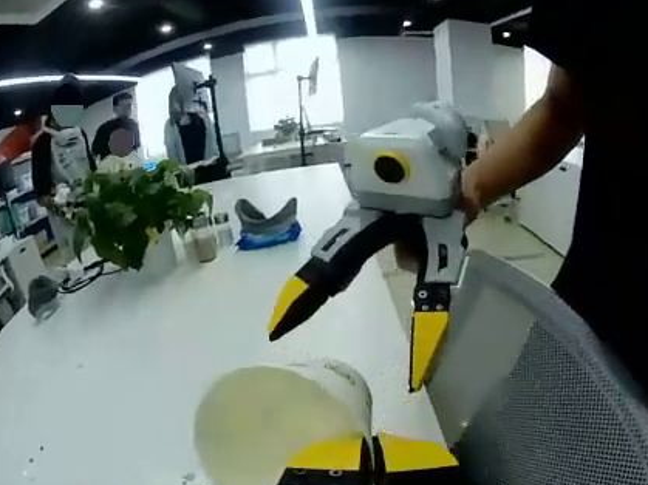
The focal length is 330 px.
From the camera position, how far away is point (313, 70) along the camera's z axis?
8.917 ft

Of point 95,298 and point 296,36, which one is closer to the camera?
point 95,298

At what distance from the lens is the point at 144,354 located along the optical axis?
491 millimetres

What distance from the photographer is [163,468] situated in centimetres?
28.3

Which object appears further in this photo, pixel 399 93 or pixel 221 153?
pixel 399 93

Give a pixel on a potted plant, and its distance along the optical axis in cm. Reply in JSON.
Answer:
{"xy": [136, 212], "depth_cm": 66.6}

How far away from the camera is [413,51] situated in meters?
4.942

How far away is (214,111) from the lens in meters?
2.168

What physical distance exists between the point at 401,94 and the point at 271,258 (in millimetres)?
5307

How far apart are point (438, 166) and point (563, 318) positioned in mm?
188

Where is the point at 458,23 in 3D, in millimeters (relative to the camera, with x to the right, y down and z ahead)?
(1894, -3471, 3921)

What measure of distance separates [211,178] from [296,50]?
158.77 inches

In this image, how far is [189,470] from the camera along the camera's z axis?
28.4cm

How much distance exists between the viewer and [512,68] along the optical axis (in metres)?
4.201

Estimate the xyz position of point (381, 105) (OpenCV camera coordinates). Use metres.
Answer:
(0.913, -2.378, 5.242)

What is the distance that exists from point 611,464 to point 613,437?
0.073ft

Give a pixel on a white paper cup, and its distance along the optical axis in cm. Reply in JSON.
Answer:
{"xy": [276, 428], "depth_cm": 10.0}

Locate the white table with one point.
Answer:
(67, 359)

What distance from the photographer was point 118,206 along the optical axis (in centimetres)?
63.8

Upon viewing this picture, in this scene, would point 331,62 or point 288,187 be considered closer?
point 288,187

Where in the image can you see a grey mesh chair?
(562, 436)
